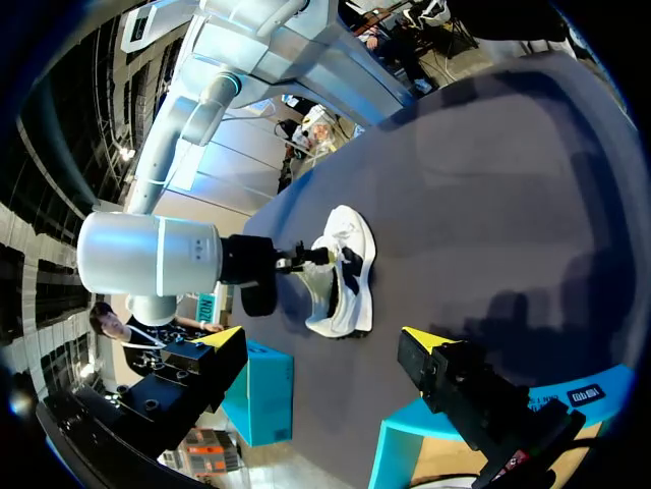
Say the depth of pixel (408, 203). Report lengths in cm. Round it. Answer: 40
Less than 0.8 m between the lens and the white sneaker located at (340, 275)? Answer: yep
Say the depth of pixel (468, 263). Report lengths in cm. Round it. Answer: 29
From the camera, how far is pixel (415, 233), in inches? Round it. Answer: 15
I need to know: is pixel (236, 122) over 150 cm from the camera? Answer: yep
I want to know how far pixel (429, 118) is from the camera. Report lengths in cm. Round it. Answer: 39
